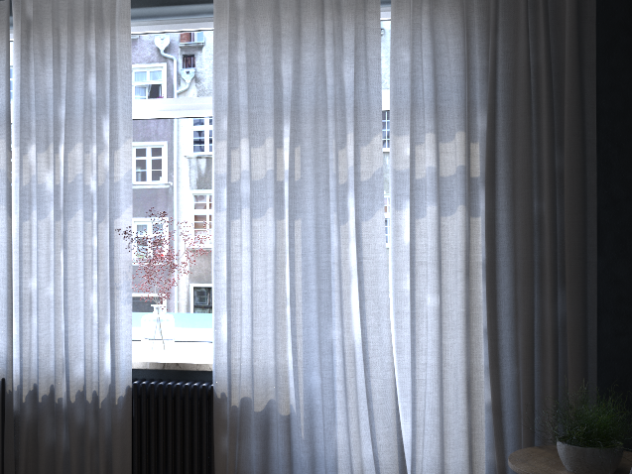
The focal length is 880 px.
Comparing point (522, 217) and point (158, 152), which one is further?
point (158, 152)

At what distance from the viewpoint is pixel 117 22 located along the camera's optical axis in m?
4.44

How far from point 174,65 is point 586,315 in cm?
252

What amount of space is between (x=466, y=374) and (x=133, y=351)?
6.04ft

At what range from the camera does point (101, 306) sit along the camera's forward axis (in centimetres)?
445

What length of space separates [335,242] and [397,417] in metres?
0.89

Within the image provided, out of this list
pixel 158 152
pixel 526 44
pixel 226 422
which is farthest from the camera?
pixel 158 152

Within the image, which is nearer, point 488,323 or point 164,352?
point 488,323

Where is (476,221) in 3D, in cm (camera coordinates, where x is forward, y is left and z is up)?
(417, -75, 7)

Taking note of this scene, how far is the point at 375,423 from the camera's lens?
13.8ft

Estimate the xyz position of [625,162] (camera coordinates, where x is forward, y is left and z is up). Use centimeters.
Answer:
(428, -147, 36)

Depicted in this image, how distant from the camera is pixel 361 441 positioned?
4.27m

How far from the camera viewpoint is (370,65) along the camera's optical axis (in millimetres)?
4279

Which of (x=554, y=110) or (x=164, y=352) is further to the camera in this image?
(x=164, y=352)

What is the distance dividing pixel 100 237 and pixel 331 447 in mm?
1560

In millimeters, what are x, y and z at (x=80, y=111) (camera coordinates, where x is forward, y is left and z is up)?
(4518, 1227, 655)

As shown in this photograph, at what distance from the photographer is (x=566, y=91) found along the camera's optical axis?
4107 millimetres

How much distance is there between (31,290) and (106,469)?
1.01 m

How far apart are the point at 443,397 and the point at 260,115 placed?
1.62 metres

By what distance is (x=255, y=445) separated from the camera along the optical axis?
4331mm

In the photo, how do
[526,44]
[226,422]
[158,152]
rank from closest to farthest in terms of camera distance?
1. [526,44]
2. [226,422]
3. [158,152]

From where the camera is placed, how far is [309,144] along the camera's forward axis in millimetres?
4335

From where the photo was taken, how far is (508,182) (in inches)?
165
